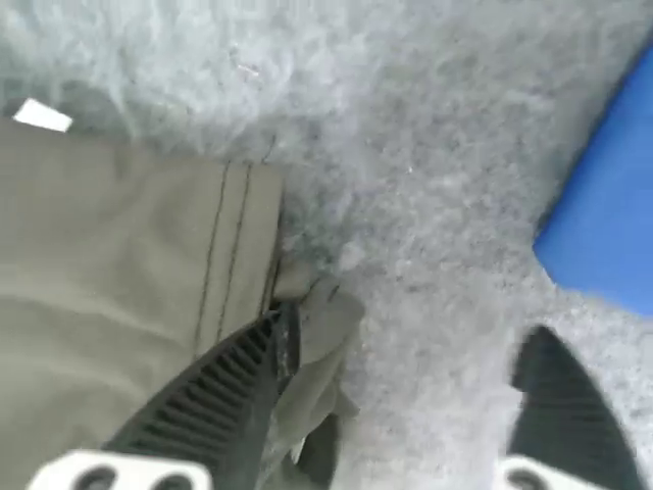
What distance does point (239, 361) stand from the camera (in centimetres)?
10.5

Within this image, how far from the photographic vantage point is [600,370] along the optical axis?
18.9 cm

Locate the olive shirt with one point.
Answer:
[112,287]

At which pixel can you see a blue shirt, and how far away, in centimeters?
(613,213), 14.6 centimeters

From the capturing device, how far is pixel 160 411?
8.7 centimetres

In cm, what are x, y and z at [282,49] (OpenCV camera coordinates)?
(-1.2, -6.0, 14.4)

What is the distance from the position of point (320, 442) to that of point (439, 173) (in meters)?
0.123

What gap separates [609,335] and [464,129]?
0.103 m

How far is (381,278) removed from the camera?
6.90 inches

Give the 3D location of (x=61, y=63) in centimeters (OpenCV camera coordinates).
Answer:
(-8.2, -5.6, 14.7)

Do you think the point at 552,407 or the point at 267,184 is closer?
the point at 552,407

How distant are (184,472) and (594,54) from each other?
6.19 inches

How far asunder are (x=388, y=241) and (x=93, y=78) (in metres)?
0.112

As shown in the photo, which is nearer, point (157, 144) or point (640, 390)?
point (157, 144)

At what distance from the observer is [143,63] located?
0.481ft

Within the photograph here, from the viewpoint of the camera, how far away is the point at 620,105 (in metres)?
0.141

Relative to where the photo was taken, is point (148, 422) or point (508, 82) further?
point (508, 82)

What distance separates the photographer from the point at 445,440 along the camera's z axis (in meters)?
0.206

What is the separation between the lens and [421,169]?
0.158 metres
